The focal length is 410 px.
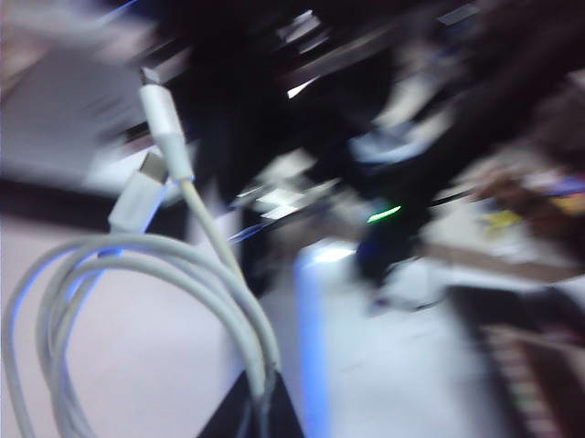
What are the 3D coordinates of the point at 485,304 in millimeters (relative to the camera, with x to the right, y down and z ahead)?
(258, 117, 580)

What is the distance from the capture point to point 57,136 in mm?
496

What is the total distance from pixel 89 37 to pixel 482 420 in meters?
0.787

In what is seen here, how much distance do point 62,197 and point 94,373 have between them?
209 millimetres

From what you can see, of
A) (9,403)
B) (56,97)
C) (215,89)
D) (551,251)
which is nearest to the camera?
(215,89)

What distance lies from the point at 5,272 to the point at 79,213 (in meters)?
0.095

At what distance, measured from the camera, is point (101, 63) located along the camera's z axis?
2.136 ft

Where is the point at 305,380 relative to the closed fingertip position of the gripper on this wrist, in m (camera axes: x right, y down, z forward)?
(0.015, 0.119, 0.311)

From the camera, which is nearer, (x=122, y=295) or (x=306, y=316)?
(x=122, y=295)

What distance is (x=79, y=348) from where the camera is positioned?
0.348 metres

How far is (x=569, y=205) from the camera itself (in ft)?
7.774

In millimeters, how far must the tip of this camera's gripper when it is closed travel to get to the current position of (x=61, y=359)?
61

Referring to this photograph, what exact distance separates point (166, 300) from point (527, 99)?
0.395m

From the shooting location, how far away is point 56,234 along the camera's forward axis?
41.9 cm

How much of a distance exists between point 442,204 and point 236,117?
0.313 m

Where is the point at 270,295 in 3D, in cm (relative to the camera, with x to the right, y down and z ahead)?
(-3.4, 8.5, 46.6)

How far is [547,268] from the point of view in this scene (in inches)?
87.04

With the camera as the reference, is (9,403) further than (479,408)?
No

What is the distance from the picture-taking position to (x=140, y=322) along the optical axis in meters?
0.384

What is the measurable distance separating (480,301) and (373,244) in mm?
192

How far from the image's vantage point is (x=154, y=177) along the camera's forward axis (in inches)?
4.37

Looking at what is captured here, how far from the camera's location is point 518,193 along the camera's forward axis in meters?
2.419

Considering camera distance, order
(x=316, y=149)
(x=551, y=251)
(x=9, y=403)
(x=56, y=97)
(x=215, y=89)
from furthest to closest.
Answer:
(x=551, y=251) > (x=316, y=149) > (x=56, y=97) > (x=9, y=403) > (x=215, y=89)

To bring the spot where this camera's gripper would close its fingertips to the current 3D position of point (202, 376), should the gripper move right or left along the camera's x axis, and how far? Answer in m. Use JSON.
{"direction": "left", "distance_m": 0.077}

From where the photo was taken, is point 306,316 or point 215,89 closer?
point 215,89

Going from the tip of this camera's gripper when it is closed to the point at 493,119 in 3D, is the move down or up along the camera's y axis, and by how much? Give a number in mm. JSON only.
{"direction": "up", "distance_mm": 136}

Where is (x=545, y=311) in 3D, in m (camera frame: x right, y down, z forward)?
(0.367, 0.137, 0.624)
